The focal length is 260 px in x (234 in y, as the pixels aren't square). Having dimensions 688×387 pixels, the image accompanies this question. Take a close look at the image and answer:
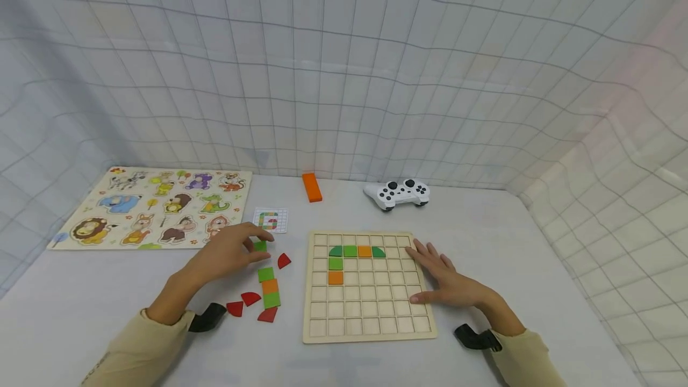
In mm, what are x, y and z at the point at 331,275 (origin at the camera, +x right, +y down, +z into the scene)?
(-44, 167, 474)

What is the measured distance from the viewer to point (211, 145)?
55.5cm

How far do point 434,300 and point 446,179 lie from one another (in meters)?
0.349

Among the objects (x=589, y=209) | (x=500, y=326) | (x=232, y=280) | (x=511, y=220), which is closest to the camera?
(x=500, y=326)

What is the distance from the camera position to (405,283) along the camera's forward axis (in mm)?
487

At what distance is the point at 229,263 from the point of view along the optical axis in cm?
37.8

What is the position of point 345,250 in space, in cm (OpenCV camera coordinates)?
(-1.9, 12.6, 51.3)

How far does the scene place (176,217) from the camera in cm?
50.5

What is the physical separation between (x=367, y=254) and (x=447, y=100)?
0.372 metres

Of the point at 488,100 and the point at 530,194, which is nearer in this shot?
the point at 488,100

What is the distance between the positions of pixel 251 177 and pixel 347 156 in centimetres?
23.3

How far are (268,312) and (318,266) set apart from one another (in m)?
0.115

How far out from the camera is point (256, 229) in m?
0.438

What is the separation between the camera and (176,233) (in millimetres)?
483

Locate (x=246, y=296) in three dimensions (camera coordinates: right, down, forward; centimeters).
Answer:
(-18.0, 19.0, 42.7)

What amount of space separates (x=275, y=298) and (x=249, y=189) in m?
0.275

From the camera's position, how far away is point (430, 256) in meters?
0.529

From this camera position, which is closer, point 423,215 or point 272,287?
point 272,287

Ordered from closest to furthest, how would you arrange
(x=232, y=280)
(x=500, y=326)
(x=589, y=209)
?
(x=500, y=326) → (x=232, y=280) → (x=589, y=209)

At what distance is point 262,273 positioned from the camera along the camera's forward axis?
46.3cm

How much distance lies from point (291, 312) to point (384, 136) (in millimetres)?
416

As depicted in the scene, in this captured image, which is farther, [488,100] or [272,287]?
[488,100]

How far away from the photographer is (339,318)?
0.427 metres
